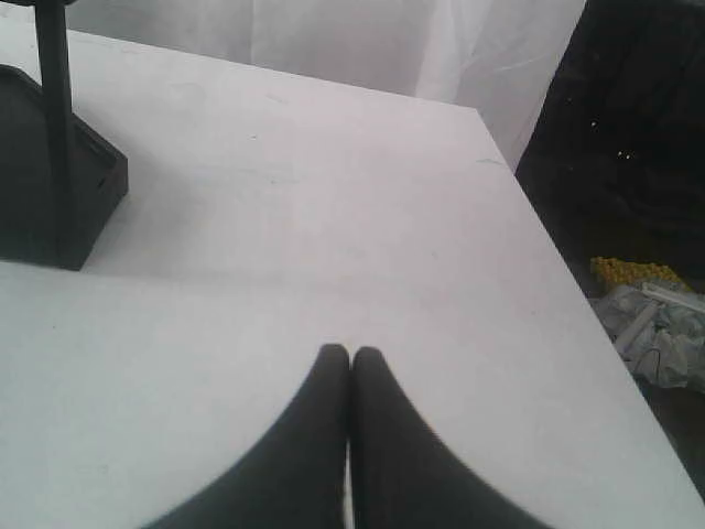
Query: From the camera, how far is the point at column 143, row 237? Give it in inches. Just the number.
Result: 16
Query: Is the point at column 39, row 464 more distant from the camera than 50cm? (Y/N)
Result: N.
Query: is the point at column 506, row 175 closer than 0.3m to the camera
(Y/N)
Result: N.
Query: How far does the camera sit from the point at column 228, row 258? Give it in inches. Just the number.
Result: 16
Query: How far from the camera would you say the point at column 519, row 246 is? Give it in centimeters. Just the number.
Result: 48
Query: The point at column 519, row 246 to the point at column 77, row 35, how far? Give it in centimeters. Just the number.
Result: 59
